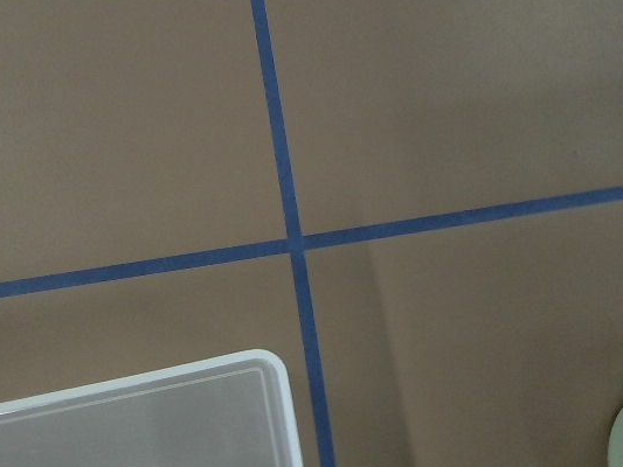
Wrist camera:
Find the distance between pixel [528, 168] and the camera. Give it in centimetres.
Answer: From the viewpoint of this photo, pixel [528, 168] is 37.7 cm away.
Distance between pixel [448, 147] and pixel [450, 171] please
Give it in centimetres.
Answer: distance from pixel [448, 147] to pixel [450, 171] is roughly 1.7 cm
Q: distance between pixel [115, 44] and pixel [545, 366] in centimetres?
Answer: distance from pixel [115, 44] to pixel [545, 366] is roughly 36.1 cm
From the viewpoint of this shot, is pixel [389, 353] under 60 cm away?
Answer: Yes.
